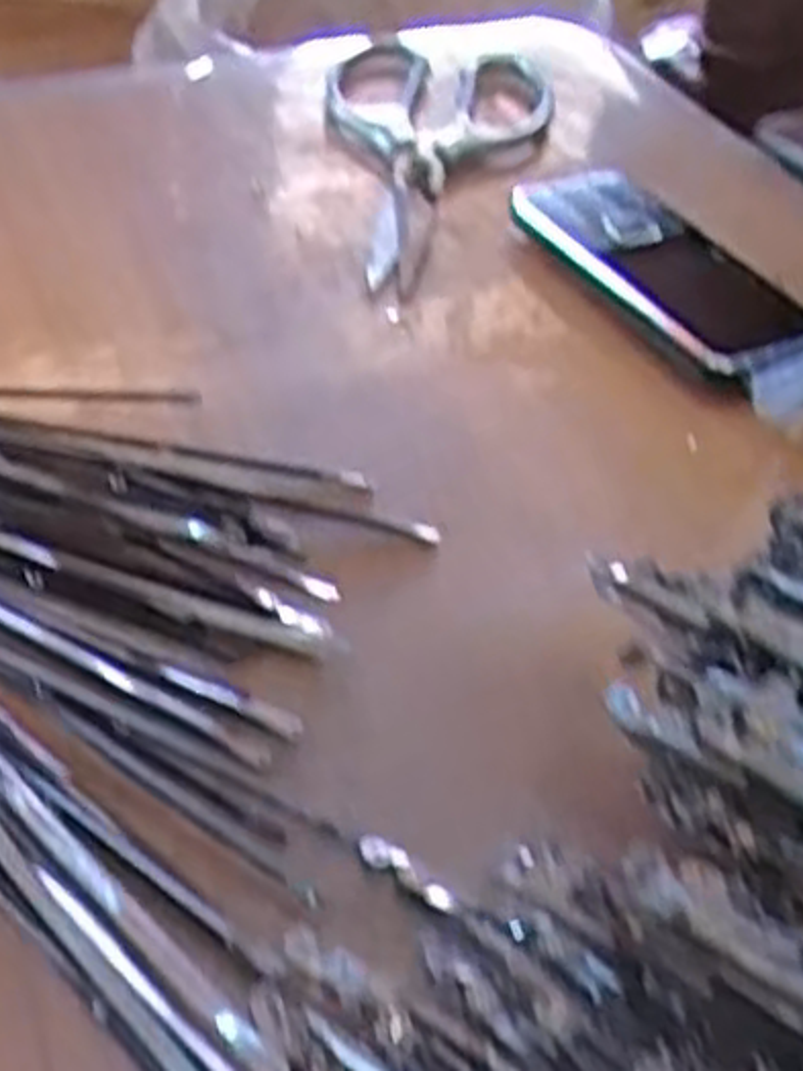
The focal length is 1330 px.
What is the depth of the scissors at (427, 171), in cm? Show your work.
Edge pixels: (399, 39), (399, 299)
Real size across the line of sight ~ 10.5 cm
Size in the image = 299 - 39 = 260 px
Distance = focal length * real size / size in the image = 1330 * 10.5 / 260 = 53.7 cm
